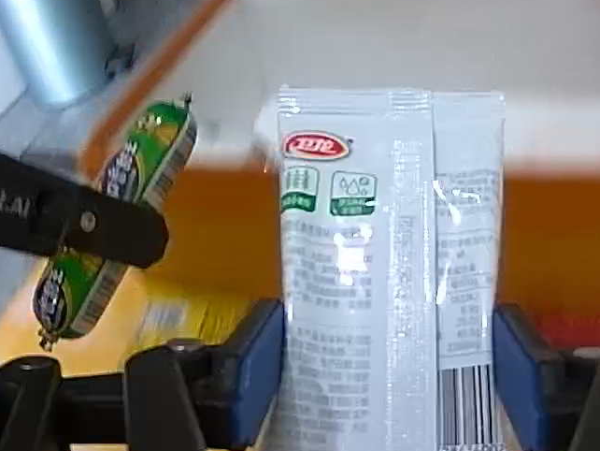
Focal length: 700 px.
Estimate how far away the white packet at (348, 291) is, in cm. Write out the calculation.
Actual span ≈ 3.1 cm
Edge pixels: (283, 291), (434, 293)
Span in pixels = √((434 − 283)² + (293 − 291)²) = 151 px
Distance = focal length × actual span ÷ span in pixels = 700 × 3.1 ÷ 151 = 14.4 cm
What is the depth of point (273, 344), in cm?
12.6
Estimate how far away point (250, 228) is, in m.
0.337
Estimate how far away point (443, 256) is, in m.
0.148
